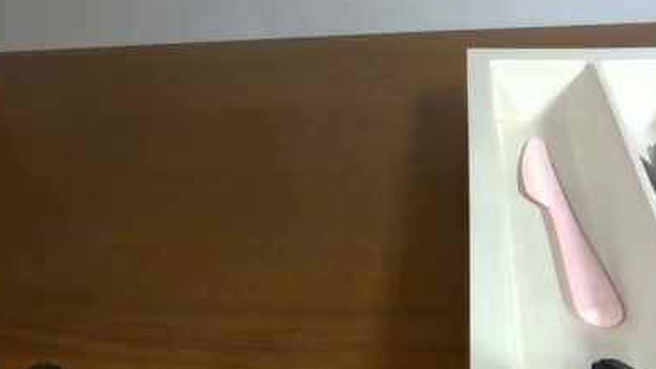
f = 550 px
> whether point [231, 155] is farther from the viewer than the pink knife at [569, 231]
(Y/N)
Y
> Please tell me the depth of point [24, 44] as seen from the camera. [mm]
about 678 millimeters
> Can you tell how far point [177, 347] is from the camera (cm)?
about 30 centimeters
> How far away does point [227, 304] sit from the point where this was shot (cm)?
about 32 centimeters
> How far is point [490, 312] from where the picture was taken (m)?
about 0.24 meters
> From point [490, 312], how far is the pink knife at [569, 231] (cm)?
about 12 centimeters
